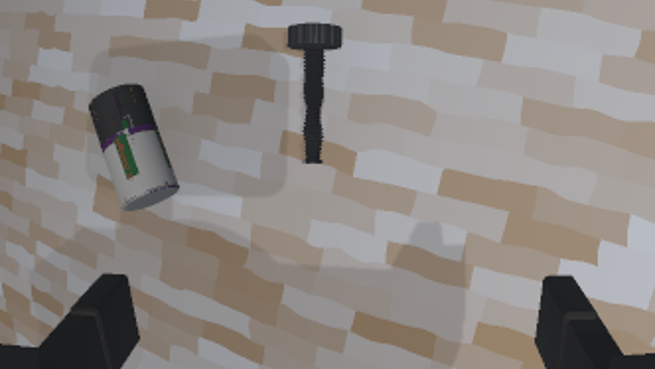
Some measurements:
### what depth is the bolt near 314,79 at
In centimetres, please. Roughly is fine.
25 centimetres

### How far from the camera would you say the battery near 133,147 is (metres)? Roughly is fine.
0.29 metres

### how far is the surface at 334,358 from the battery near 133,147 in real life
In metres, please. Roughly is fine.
0.15 metres

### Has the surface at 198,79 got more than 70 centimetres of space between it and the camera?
nope

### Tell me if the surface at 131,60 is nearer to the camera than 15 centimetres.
nope

